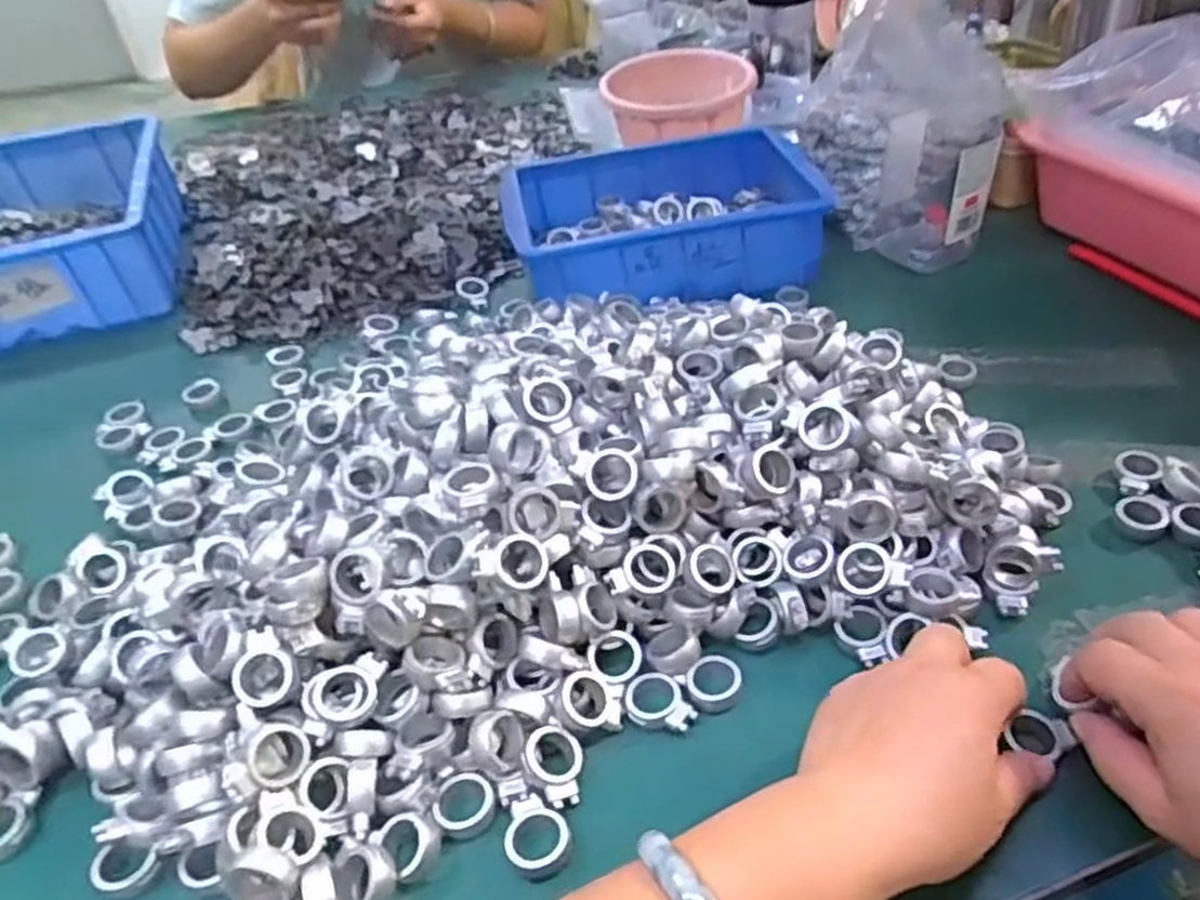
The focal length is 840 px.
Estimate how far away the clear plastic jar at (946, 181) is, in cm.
66.9
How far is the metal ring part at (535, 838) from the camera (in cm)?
34.4
